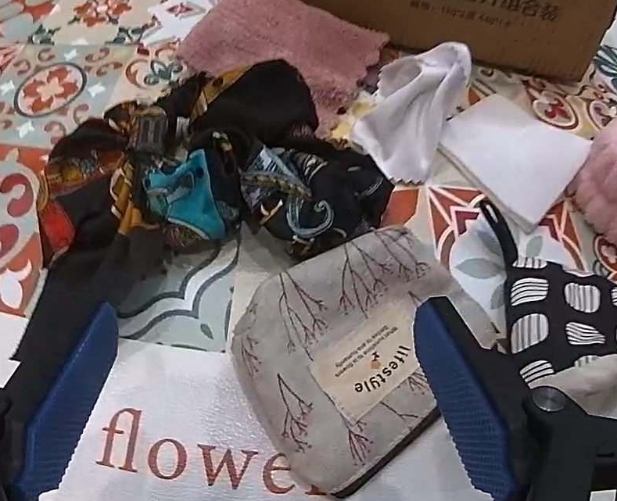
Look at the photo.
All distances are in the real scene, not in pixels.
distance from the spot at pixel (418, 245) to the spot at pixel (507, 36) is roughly 18.6 cm
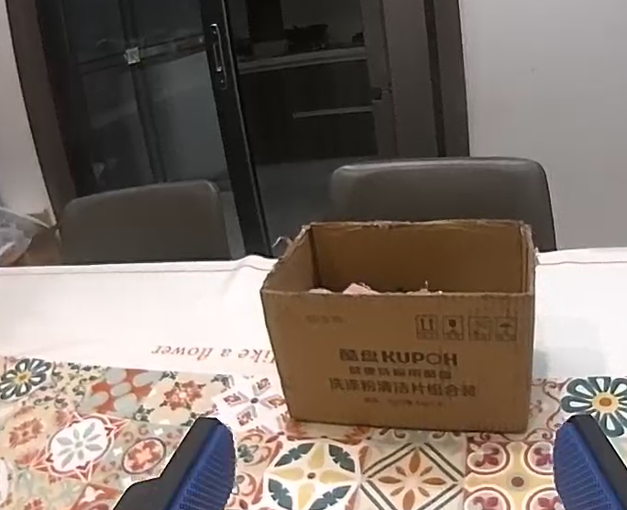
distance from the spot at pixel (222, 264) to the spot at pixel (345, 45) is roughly 287.9 cm
